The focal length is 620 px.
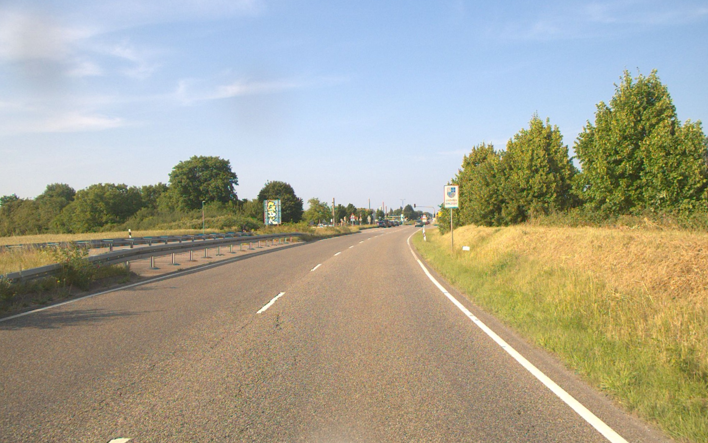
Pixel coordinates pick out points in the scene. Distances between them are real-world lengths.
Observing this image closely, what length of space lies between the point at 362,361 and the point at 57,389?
3002mm

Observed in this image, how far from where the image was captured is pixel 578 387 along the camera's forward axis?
19.3 feet

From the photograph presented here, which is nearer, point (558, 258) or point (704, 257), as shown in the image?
point (704, 257)

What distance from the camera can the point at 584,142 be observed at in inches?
772

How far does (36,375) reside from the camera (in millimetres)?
6143

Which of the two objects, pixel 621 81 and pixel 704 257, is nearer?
pixel 704 257

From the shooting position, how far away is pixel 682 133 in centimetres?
1747

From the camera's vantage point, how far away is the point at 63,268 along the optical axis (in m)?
12.9

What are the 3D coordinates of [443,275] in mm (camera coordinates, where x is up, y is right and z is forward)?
(-1468, 2562, 17612)

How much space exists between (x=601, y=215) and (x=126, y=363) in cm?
1672

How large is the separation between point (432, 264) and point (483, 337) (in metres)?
13.8

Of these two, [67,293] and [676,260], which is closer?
[676,260]

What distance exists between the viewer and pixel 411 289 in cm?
1406

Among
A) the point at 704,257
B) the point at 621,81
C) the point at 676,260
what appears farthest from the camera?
the point at 621,81

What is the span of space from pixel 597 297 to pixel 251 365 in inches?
210

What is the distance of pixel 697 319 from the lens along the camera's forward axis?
676cm

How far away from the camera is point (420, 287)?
1461cm

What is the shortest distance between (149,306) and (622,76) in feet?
50.6

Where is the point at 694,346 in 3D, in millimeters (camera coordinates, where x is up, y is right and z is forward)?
(-1227, 3512, 6341)

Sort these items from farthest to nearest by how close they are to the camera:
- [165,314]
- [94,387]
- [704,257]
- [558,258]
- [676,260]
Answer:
[558,258]
[165,314]
[676,260]
[704,257]
[94,387]

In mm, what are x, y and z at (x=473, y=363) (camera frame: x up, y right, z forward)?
(-1514, 1339, 6898)

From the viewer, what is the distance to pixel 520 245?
17.5 meters

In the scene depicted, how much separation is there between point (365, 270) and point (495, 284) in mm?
6460
